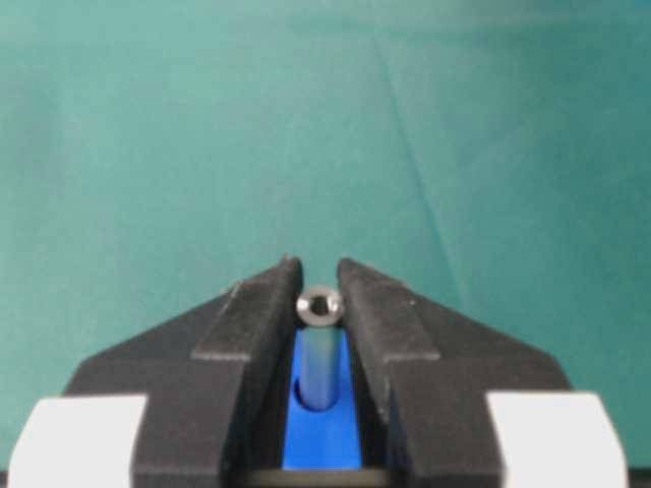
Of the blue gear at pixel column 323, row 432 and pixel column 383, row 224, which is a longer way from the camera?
Pixel column 383, row 224, it's more distant.
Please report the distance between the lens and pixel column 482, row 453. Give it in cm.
The camera is 6.7 cm from pixel column 482, row 453.
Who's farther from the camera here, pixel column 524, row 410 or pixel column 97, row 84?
Pixel column 97, row 84 lies farther out.
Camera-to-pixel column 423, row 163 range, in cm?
Estimated at 29.9 cm.
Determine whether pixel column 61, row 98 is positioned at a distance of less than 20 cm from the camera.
Nope
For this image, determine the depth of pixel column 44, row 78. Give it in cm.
The camera is 30.0 cm from pixel column 44, row 78.
